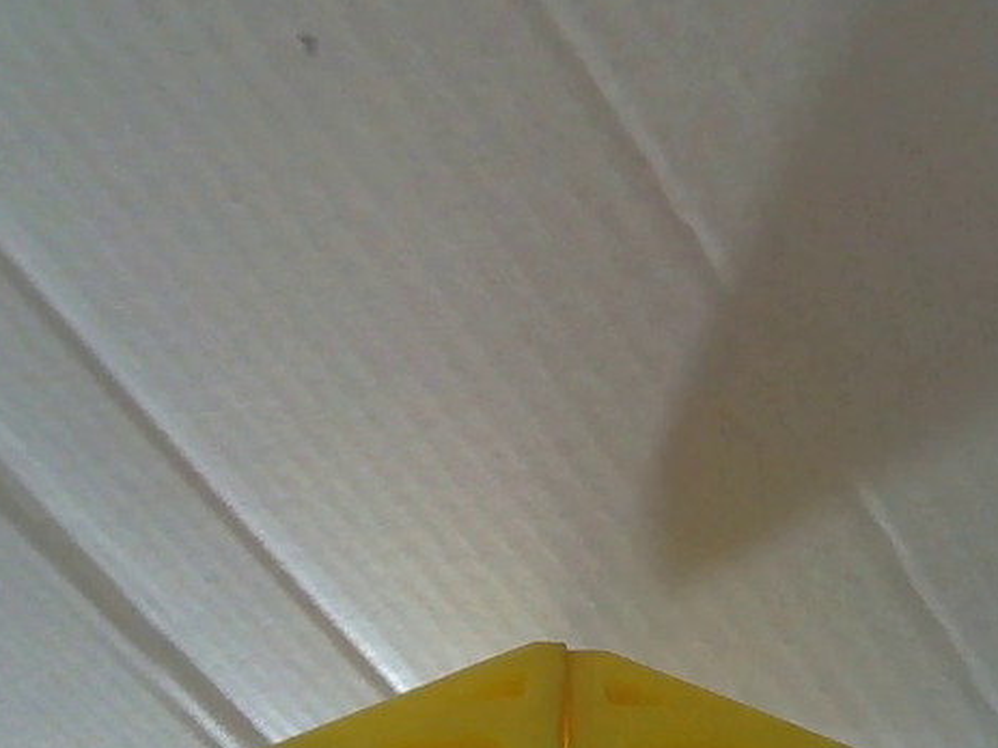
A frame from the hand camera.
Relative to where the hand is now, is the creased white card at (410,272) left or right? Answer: left
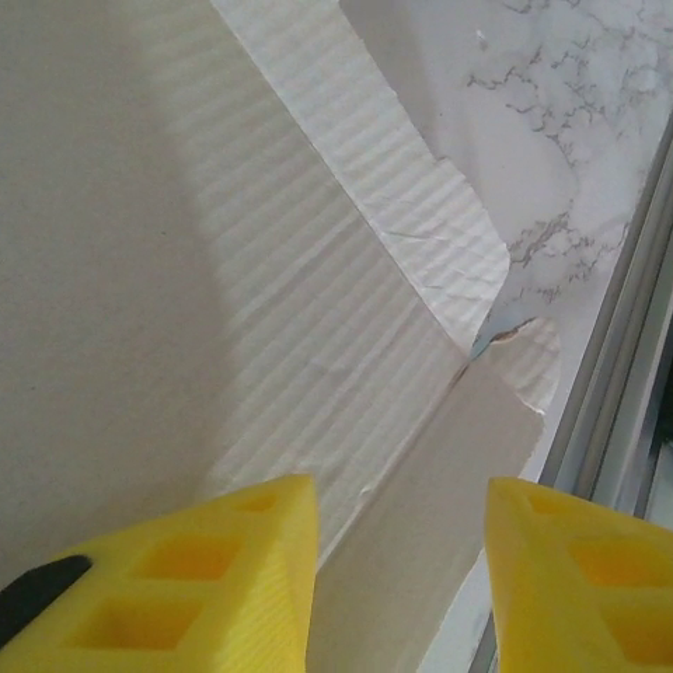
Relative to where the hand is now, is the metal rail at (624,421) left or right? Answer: right
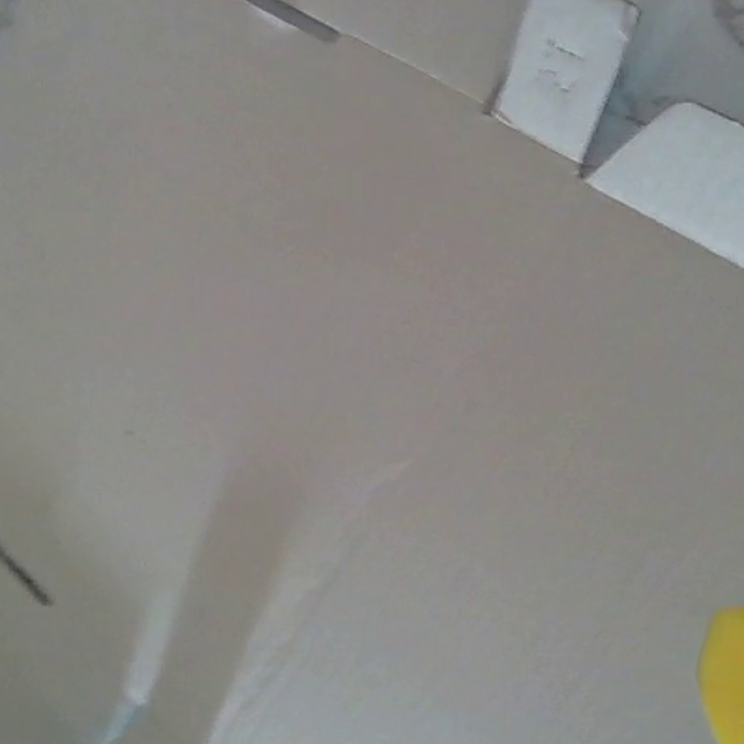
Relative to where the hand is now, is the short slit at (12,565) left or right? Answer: left
